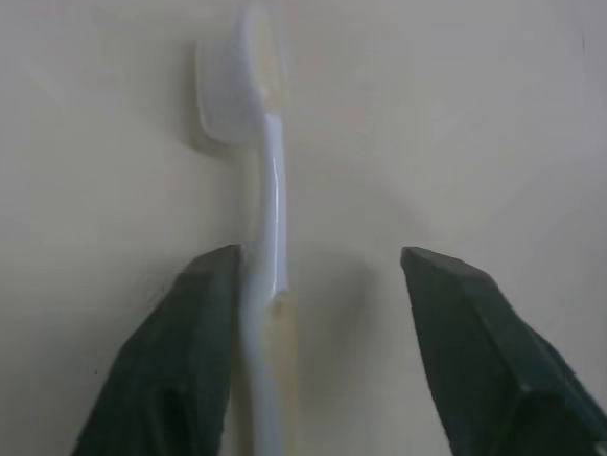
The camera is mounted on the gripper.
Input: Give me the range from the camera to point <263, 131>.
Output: 9.7 cm
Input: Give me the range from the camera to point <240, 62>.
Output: 10.0 cm
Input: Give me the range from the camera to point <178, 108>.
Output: 10.5 cm
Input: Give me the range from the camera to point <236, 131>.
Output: 10.1 cm
